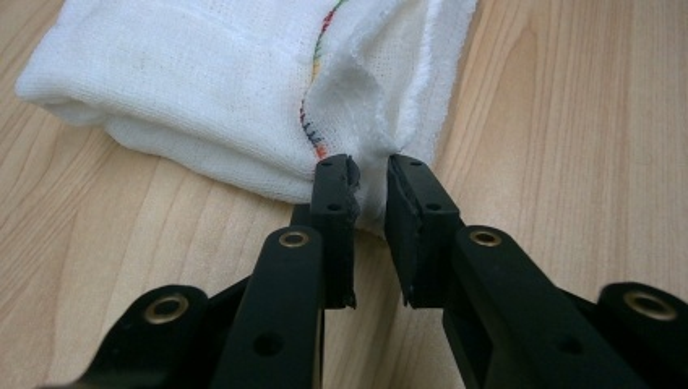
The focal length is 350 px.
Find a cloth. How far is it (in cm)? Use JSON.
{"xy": [244, 88], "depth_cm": 10.9}
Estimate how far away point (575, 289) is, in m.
0.104
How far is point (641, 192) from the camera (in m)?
0.115
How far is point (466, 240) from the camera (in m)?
0.072
